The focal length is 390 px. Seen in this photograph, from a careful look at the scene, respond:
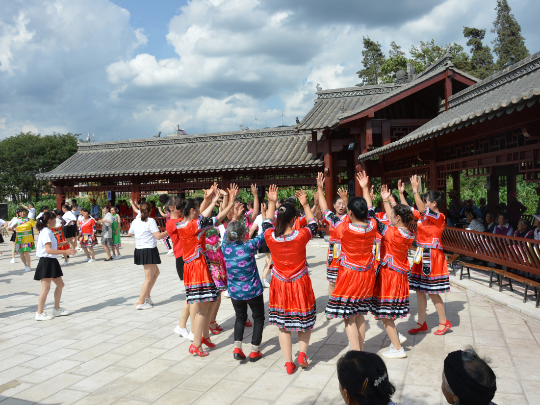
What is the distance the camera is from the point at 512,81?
25.0 ft

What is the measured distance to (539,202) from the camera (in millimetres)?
8443

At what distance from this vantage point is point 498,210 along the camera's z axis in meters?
8.84

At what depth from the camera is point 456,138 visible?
25.6 ft

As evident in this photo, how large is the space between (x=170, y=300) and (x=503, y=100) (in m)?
5.98

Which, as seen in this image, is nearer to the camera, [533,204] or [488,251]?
[488,251]

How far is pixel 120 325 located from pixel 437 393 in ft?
14.2

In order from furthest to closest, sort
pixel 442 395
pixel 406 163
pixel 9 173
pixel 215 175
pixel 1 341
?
1. pixel 9 173
2. pixel 215 175
3. pixel 406 163
4. pixel 1 341
5. pixel 442 395

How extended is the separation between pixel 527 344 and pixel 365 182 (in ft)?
8.52

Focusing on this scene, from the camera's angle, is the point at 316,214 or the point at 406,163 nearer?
the point at 316,214

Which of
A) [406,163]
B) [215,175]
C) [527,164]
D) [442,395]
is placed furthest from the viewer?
[215,175]

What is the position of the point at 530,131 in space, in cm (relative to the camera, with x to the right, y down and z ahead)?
(360, -98, 531)

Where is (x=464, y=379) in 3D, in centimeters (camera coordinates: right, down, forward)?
(82, 74, 162)

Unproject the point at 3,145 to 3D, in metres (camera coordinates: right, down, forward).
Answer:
(-20.66, -4.39, 29.95)

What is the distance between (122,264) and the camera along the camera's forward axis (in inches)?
442

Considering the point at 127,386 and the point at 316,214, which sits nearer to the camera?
the point at 127,386

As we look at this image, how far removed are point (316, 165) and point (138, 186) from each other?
8285mm

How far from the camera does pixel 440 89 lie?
11.9m

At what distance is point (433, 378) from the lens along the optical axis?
11.8 ft

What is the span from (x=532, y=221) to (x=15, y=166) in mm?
33134

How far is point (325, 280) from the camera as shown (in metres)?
8.09

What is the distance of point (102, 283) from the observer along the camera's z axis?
8.70 meters

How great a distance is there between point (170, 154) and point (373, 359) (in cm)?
1762
